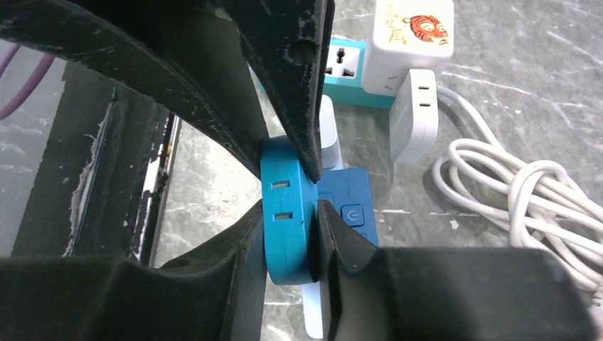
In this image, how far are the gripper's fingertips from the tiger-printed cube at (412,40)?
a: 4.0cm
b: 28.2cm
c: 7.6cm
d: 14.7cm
d
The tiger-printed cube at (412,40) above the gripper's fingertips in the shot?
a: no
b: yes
b
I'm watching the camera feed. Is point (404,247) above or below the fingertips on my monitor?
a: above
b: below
b
